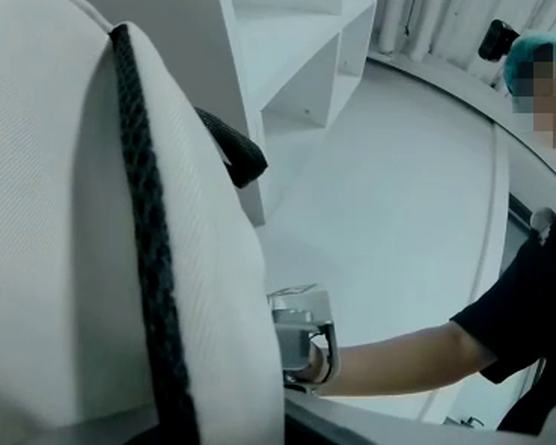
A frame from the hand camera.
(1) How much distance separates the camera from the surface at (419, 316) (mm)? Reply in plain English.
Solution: The surface at (419, 316) sits 712 millimetres from the camera.
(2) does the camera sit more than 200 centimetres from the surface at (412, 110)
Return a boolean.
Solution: false
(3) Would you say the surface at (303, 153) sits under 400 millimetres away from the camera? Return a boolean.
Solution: false
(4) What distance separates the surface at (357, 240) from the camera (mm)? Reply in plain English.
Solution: Looking through the camera, the surface at (357, 240) is about 837 millimetres away.
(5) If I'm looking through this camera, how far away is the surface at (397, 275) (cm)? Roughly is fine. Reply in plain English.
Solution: In camera coordinates, the surface at (397, 275) has a depth of 78 centimetres.
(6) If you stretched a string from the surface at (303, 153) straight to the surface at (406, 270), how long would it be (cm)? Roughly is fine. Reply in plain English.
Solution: The segment joining the surface at (303, 153) and the surface at (406, 270) has a length of 57 centimetres.
